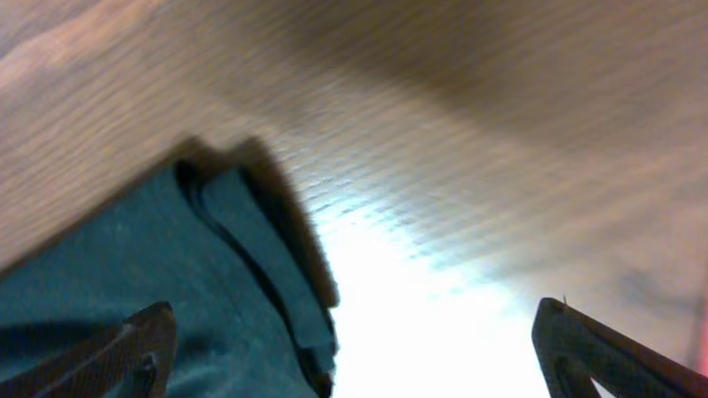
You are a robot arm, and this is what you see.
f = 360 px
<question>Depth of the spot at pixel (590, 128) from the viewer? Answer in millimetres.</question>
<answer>About 142 millimetres.</answer>
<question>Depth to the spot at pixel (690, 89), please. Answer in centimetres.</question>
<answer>It's roughly 13 centimetres from the lens.</answer>
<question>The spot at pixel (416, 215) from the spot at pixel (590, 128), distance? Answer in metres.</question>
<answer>0.08 metres or so.</answer>
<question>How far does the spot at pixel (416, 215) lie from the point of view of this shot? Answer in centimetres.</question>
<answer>The camera is 16 centimetres from the spot at pixel (416, 215).</answer>
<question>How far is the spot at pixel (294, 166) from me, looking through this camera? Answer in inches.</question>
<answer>I'd say 6 inches.</answer>
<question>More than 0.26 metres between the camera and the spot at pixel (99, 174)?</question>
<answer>no</answer>
